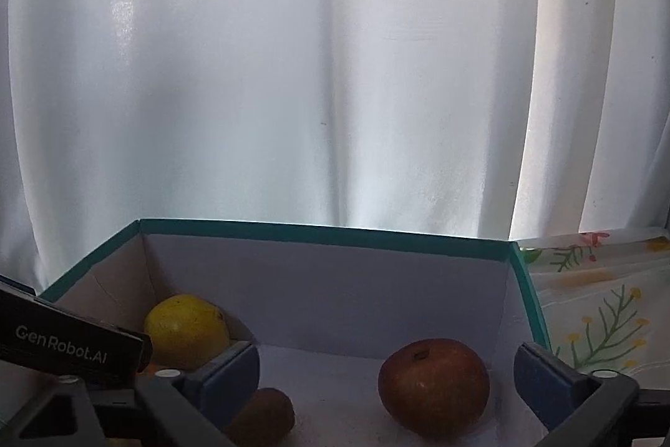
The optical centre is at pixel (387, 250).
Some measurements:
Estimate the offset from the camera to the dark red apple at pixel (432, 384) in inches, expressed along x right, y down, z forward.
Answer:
(1.1, 3.4, 10.2)
